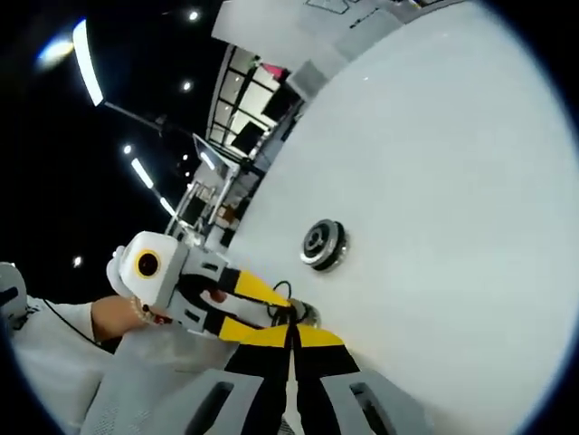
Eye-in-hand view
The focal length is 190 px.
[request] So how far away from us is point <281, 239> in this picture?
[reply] roughly 10.7 in
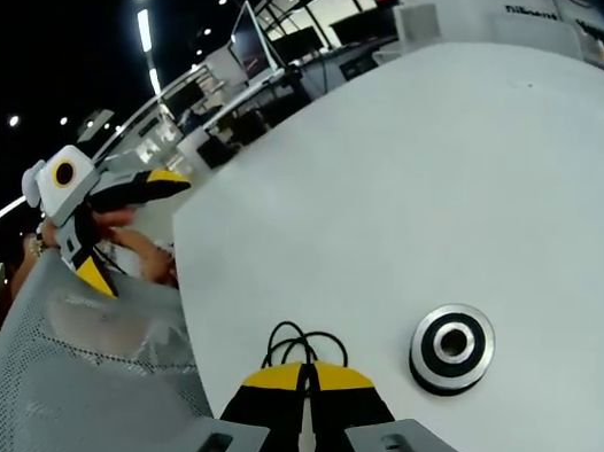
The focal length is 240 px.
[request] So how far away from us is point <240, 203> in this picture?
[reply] roughly 13.3 in
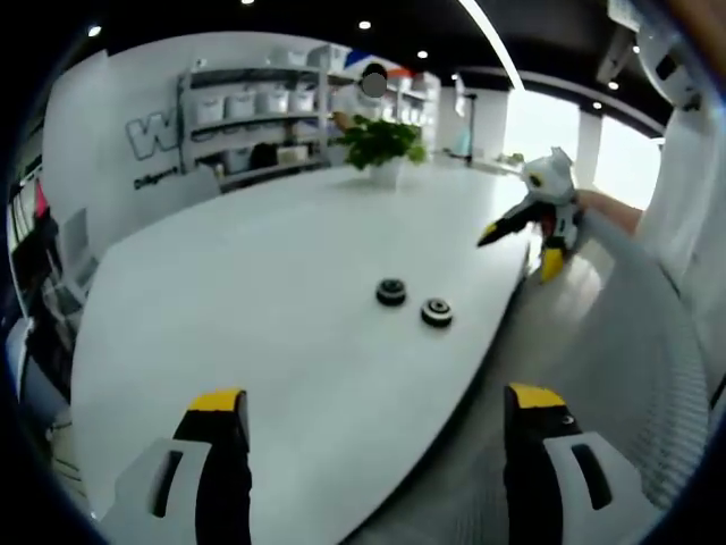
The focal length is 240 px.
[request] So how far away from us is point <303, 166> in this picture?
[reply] roughly 108.3 in
